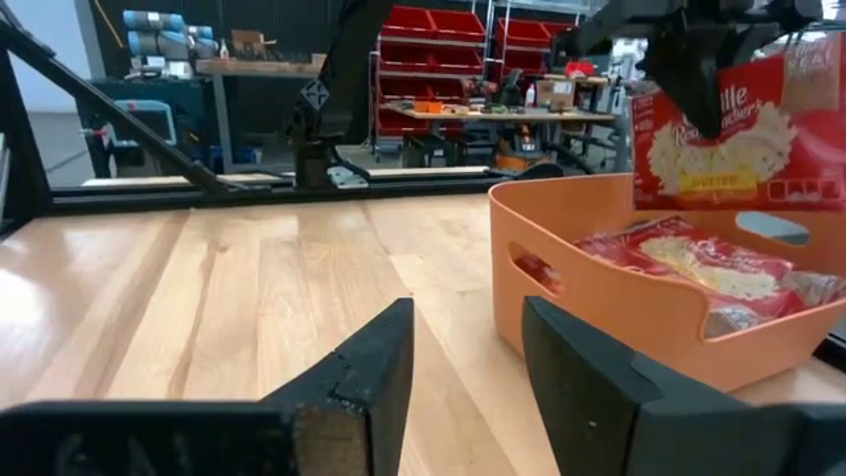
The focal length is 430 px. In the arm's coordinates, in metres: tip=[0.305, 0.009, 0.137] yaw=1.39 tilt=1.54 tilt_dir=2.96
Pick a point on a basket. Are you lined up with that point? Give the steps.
Basket: at (621, 283)
Going straight down, the gripper lands: below the image
Error right in the image ≈ 0.089 m
Error up in the image ≈ 0.097 m
Image right, in the arm's axes = (cos(yaw), sin(yaw)) = (cos(1.39), sin(1.39)) = (0.180, 0.984)
Image up, in the arm's axes = (-sin(yaw), cos(yaw)) = (-0.984, 0.180)
Move = error right × image right + error up × image up = 0.089 × (0.180, 0.984) + 0.097 × (-0.984, 0.180) = (-0.079, 0.105) m
New position = tip + move = (0.305, 0.009) + (-0.079, 0.105) = (0.226, 0.114) m
Length of the move = √((-0.079)² + 0.105²) = 0.131 m
Lined up (within 0.02 m)? 0.131 ≥ 0.02, so no
